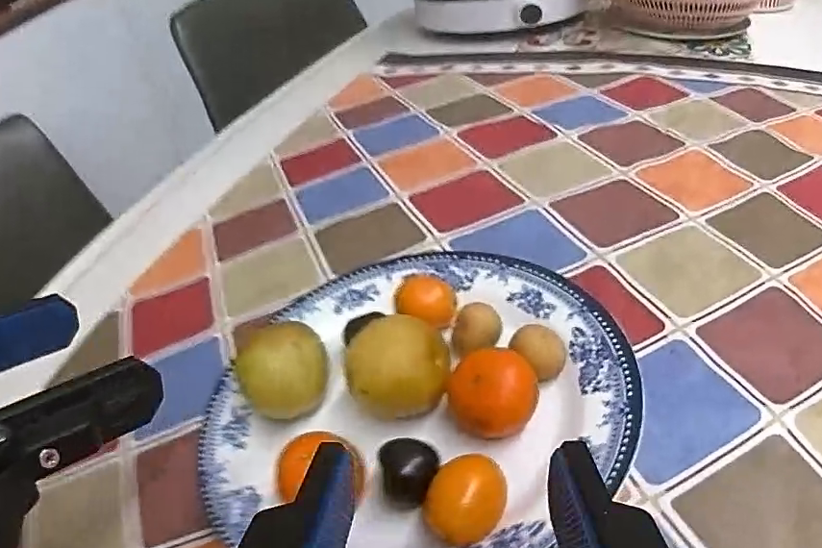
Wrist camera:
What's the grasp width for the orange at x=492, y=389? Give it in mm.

About 39 mm.

